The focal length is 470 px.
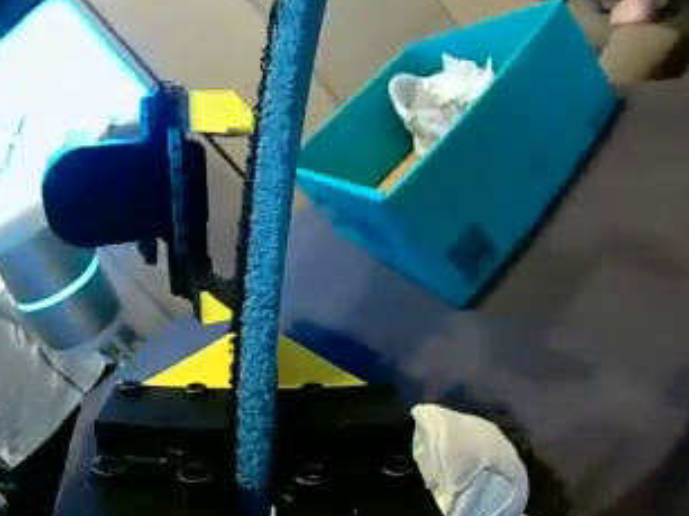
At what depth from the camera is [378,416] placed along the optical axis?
8.5 centimetres

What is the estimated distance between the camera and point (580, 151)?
451mm

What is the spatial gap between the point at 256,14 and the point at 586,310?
2121mm

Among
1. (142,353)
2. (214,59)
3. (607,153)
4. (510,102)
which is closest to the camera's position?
(510,102)

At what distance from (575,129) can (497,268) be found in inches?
6.60

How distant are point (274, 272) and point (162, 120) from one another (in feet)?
0.793

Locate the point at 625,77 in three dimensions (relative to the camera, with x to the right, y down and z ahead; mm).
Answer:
(642, -351, 861)

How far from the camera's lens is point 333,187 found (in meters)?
0.487

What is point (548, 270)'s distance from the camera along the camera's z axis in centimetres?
39.7

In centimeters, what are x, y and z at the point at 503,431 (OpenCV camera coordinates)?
(11.8, 12.9, 31.5)

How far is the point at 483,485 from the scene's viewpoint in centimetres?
20.9

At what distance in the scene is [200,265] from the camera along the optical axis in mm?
293

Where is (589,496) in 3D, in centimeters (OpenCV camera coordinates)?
(15.2, 15.0, 23.3)

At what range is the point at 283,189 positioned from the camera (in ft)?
0.227

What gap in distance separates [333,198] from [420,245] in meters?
0.166

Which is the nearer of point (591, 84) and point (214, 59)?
point (591, 84)

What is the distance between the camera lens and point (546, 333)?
353 mm

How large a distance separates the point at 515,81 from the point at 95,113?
5.504 ft

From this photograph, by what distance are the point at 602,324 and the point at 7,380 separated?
43.13 inches

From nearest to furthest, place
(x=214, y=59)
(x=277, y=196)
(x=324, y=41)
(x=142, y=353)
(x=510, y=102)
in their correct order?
1. (x=277, y=196)
2. (x=510, y=102)
3. (x=142, y=353)
4. (x=214, y=59)
5. (x=324, y=41)

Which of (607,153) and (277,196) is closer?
(277,196)

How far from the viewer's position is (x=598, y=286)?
1.129 ft

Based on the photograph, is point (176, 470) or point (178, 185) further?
point (178, 185)
